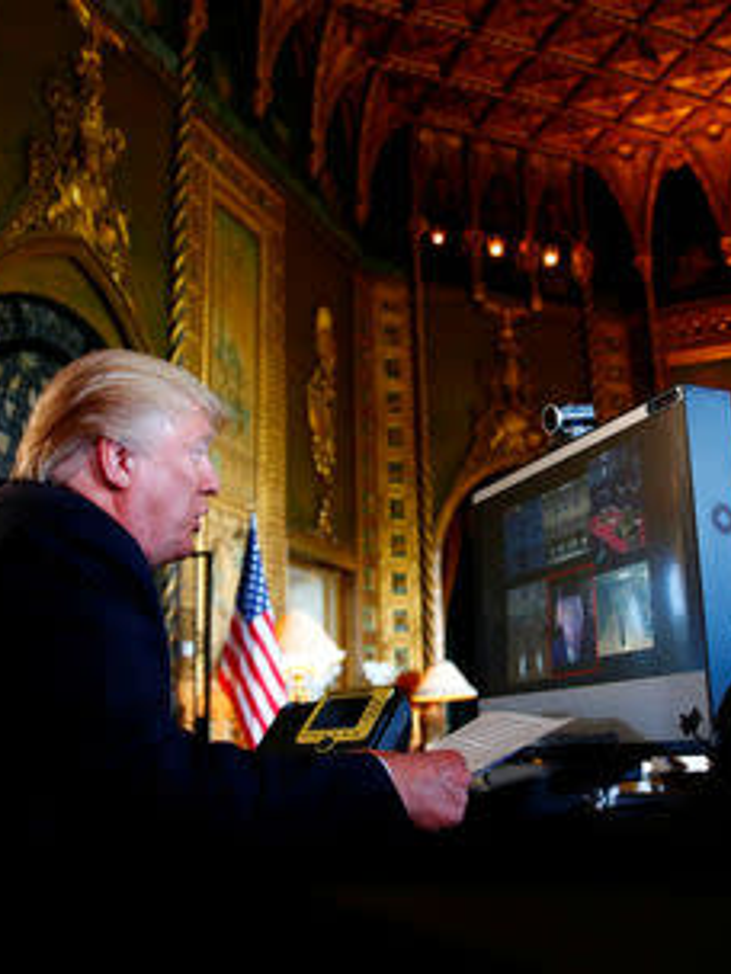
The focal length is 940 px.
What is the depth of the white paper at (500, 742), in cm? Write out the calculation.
Edges: (430, 747), (571, 720)
Actual size ≈ 22.9 cm
Apparent size = √((571 − 430)² + (747 − 720)²) = 144 px
Distance from the camera = focal length × actual size ÷ apparent size = 940 × 22.9 ÷ 144 = 149.5 cm
